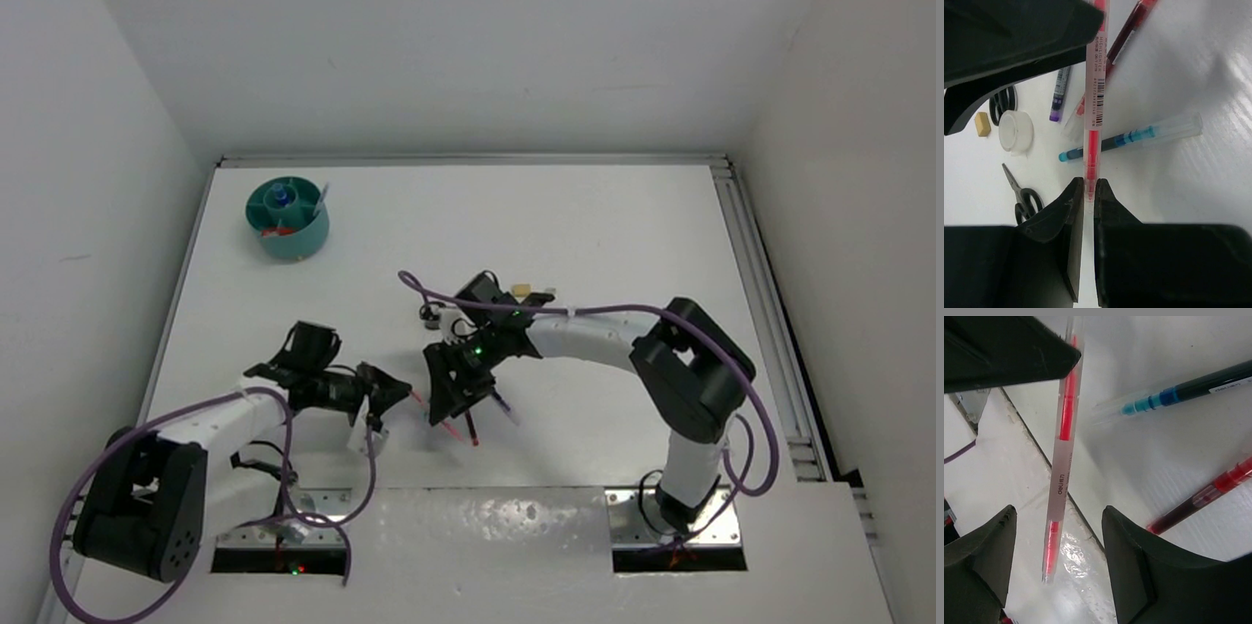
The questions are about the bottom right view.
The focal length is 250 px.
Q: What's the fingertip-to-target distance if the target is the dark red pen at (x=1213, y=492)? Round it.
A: About 0.09 m
